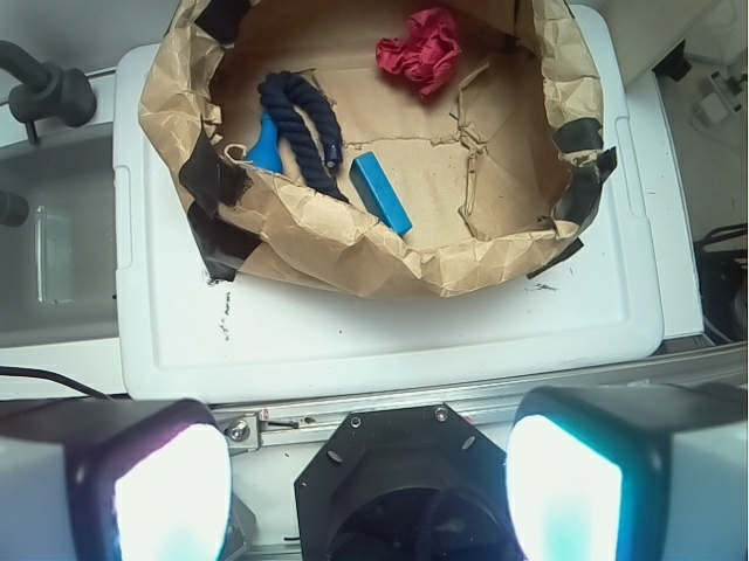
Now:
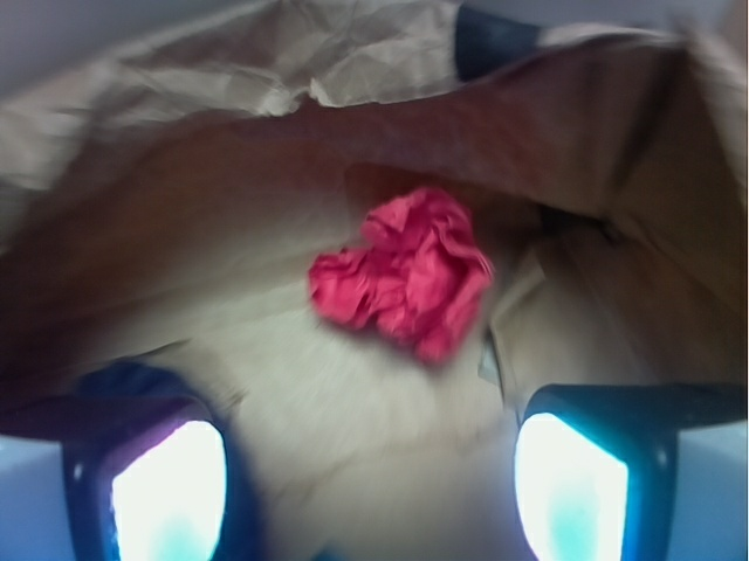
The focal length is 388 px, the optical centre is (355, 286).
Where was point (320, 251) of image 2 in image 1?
[383, 37]
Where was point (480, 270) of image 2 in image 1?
[453, 49]
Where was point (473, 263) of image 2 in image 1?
[450, 45]
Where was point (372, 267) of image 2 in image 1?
[408, 48]
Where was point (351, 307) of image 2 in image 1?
[393, 63]
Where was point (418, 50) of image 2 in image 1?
out of view
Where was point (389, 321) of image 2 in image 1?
[409, 70]
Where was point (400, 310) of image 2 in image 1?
[416, 64]
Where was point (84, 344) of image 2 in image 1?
[260, 67]
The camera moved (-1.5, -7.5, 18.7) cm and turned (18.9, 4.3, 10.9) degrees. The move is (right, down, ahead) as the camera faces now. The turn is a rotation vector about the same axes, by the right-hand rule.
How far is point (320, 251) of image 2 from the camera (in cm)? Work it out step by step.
In image 1: (383, 37)
Lens distortion: too large to triangulate
Depth by eye ≈ 16.2 cm
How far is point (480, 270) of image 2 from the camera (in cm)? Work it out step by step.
In image 1: (453, 49)
Lens distortion: too large to triangulate
Depth by eye ≈ 12.1 cm
